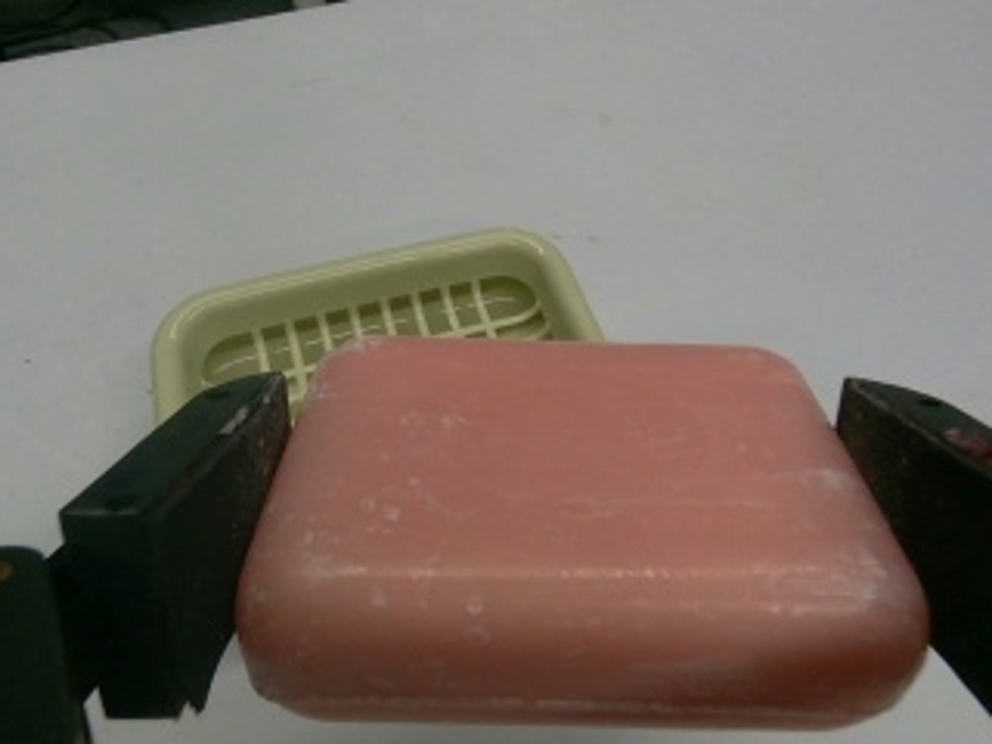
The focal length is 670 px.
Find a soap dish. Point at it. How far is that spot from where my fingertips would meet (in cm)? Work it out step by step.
Where the fingertips would meet: at (554, 410), depth ≈ 11.2 cm
Soap dish: at (482, 286), depth ≈ 21.6 cm
Ahead = object depth − fingertip depth = 21.6 − 11.2 = 10.4 cm
Right of the fingertips ≈ -1.3 cm
Down from the fingertips ≈ -3.4 cm
Straight-line distance = √(ahead² + right² + down²) = √(10.4² + (-1.3)² + (-3.4)²) = 11.0 cm
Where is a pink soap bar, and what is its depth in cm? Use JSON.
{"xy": [578, 540], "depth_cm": 7.1}
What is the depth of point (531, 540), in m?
0.071
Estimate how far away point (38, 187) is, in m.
0.254
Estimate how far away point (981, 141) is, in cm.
29.7
